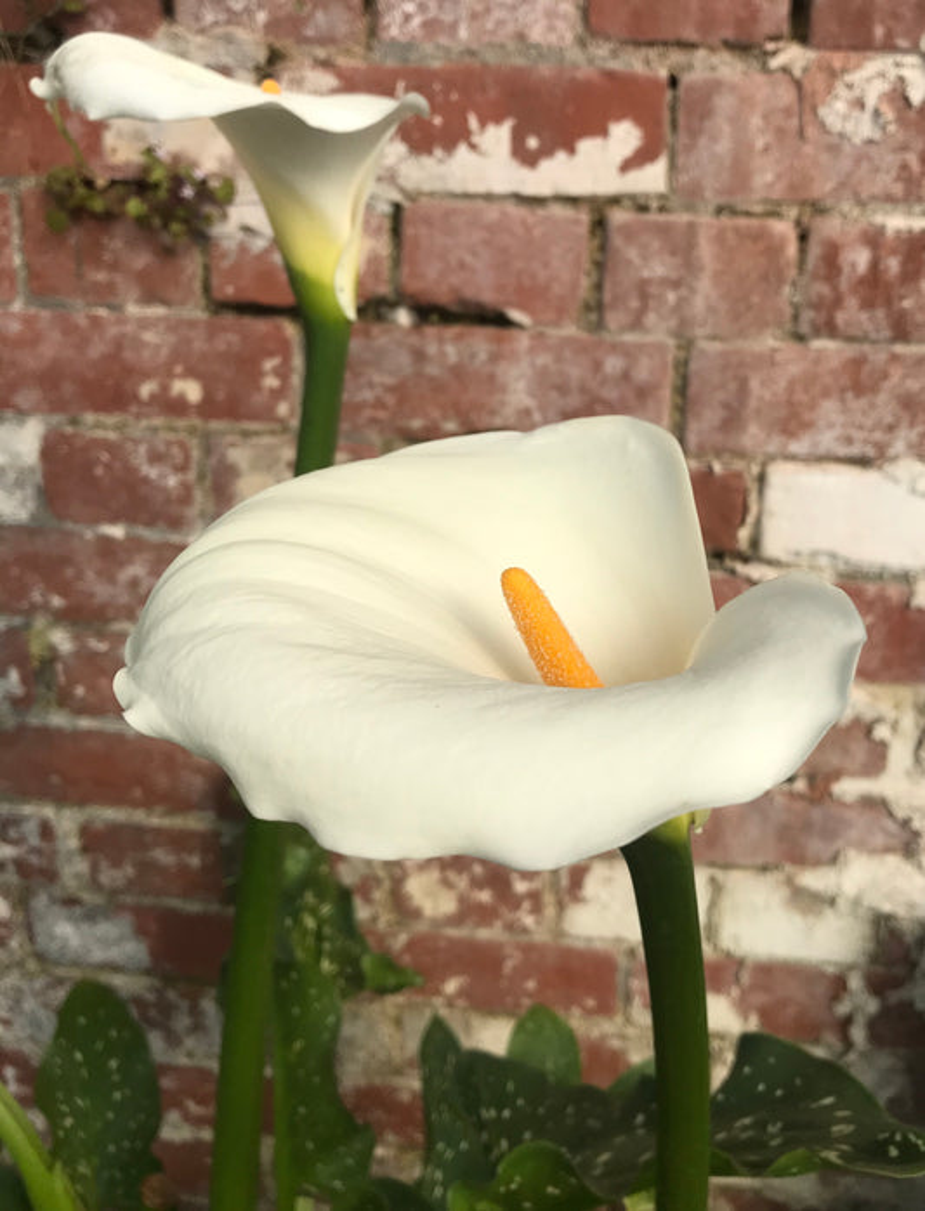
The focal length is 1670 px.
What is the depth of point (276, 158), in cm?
43.7
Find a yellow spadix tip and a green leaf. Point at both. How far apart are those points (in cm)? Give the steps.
Yellow spadix tip: pixel (545, 634), depth ≈ 37.5 cm
Green leaf: pixel (316, 1024), depth ≈ 52.8 cm
Gap in the image plane ≈ 14.2 cm
Depth gap = 52.8 - 37.5 = 15.3 cm
Distance = sqrt(gap in the image plane^2 + depth gap^2) = sqrt(14.2^2 + 15.3^2) = 20.9 cm
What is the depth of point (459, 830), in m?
0.316
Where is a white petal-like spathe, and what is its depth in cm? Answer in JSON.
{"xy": [445, 674], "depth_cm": 34.9}
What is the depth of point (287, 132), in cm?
42.9
